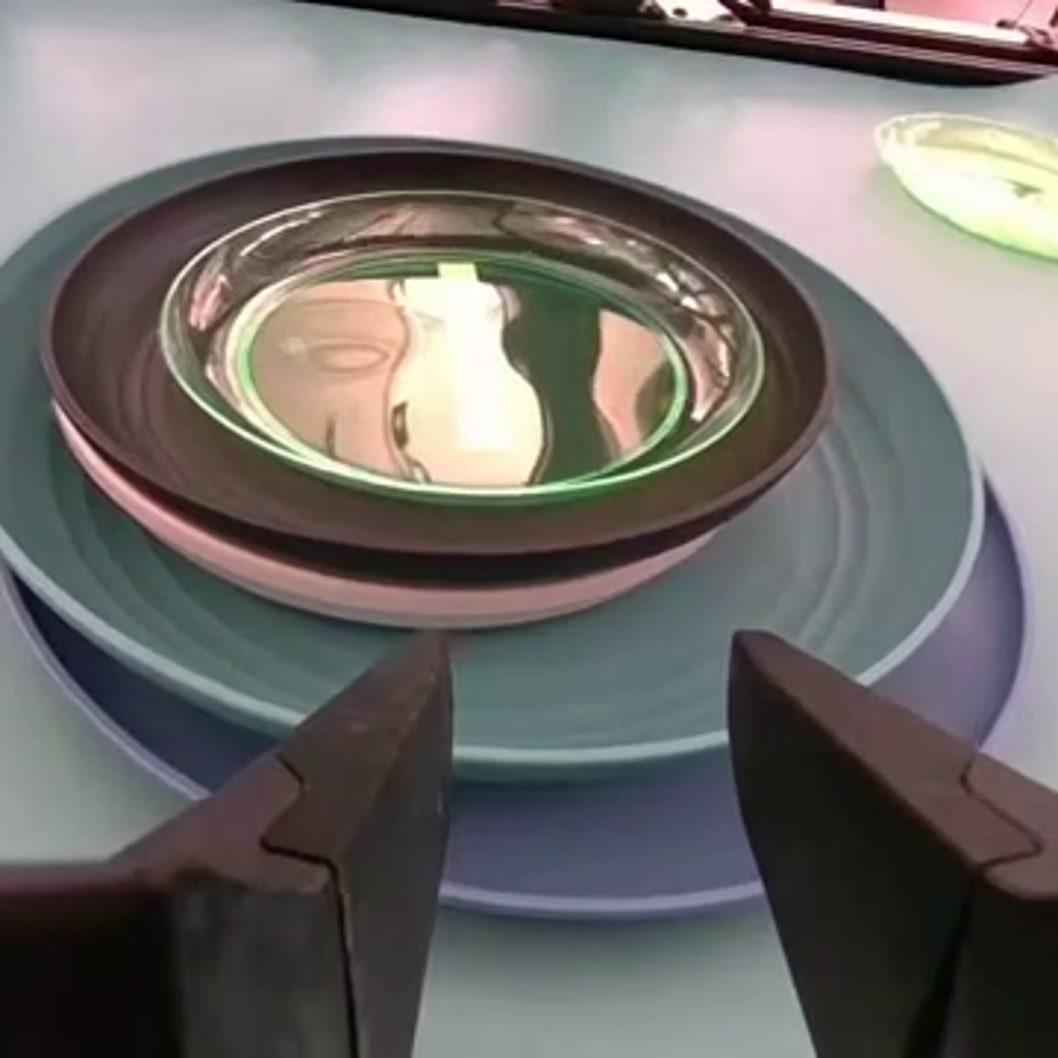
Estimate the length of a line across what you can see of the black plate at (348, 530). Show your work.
Real size ≈ 19.1 cm
Edge pixels: (48, 365), (830, 365)
Size in the image = 830 − 48 = 782 px
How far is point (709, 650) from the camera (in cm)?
22.8
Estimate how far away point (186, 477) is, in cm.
20.7
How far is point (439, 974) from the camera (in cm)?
18.0
